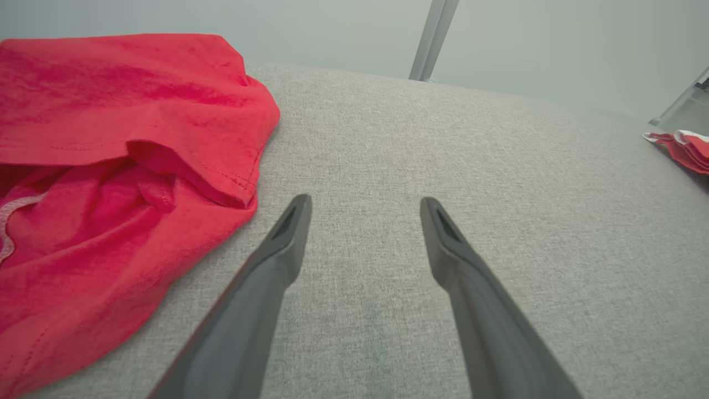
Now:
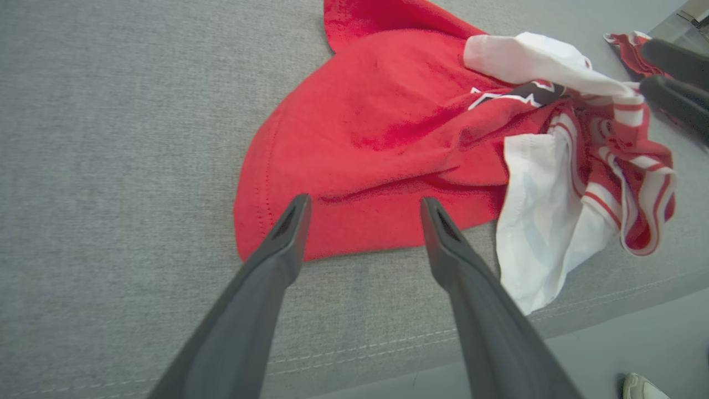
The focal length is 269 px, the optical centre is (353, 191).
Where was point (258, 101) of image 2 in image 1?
[327, 303]
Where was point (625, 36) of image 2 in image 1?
[669, 135]
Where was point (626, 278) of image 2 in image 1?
out of view
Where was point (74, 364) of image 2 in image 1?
out of view
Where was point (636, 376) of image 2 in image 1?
out of view
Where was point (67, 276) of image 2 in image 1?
out of view
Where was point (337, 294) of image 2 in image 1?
out of view
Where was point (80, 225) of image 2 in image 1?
out of view
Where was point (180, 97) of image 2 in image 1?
hidden
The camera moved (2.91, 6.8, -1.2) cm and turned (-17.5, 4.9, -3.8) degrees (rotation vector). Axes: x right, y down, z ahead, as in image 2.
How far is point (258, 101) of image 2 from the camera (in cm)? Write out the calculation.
In image 1: (327, 303)
Lens distortion: small
Corrected for the turn = (327, 303) rotated by (17.5, -4.9, 3.8) degrees = (302, 213)
Parallax in y = 213 - 101 = 112 px
Pixels from centre = 213 - 191 = 22 px
Depth = (focal length * move down - pixels from centre * move ahead) / parallax = (269 * 6.8 - 22 * (-1.2)) / 112 = (1829.2 - (-26.4)) / 112 = 1855.6 / 112 = 16.6 cm
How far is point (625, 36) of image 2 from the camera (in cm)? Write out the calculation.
In image 1: (669, 135)
Lens distortion: too large to triangulate
Depth: about 36.2 cm
